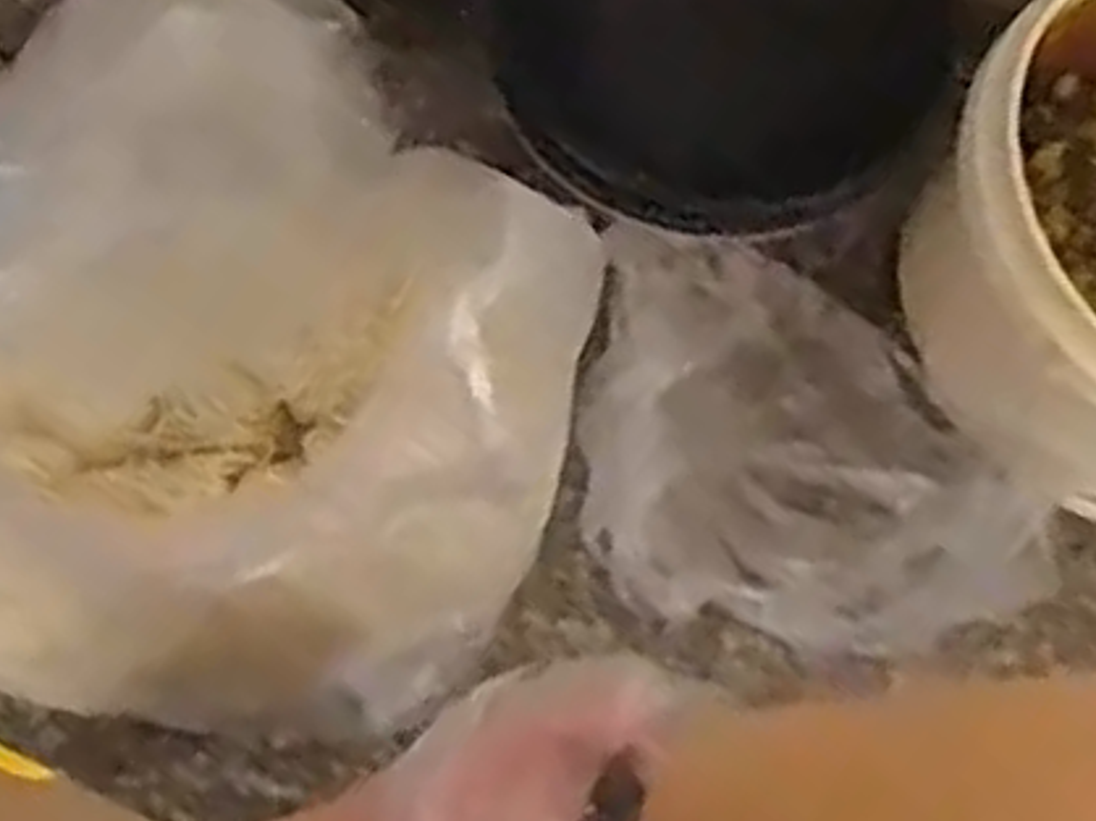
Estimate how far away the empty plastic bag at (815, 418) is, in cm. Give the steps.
Endpoints: (578, 515), (1052, 515)
Actual size ≈ 20.1 cm
Size in pixels = 1052 − 578 = 474 px
Focal length ≈ 1560 px
Depth = focal length × actual size ÷ size in pixels = 1560 × 20.1 ÷ 474 = 66.2 cm
